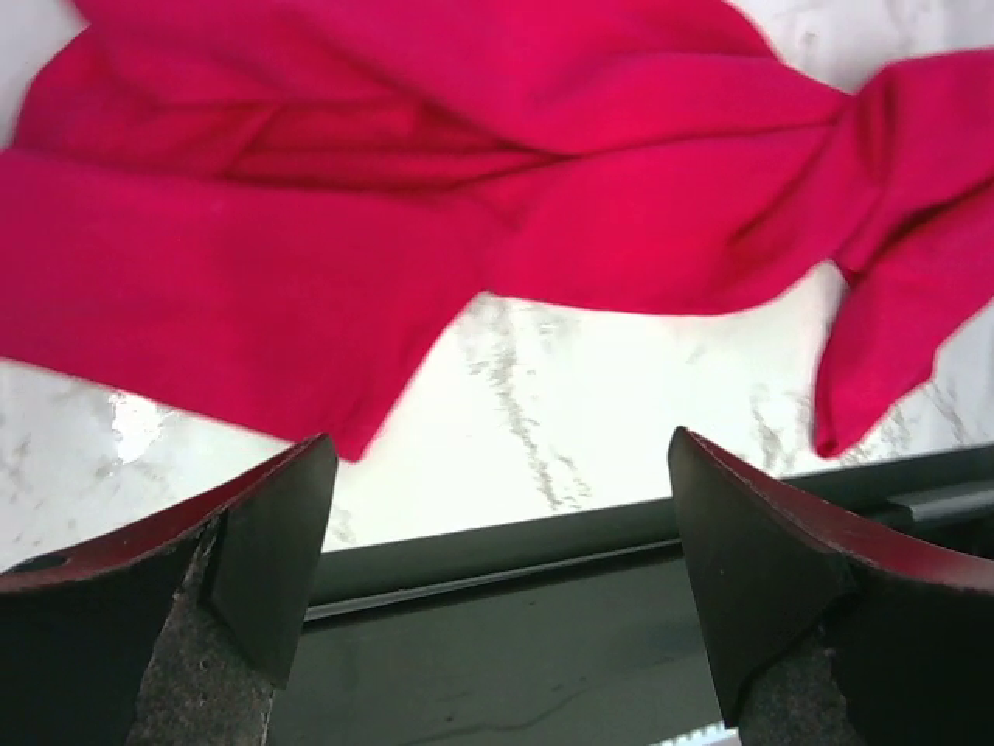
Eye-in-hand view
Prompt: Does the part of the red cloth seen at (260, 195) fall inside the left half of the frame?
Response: Yes

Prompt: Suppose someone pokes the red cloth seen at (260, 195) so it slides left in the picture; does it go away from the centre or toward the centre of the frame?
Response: Away from the centre

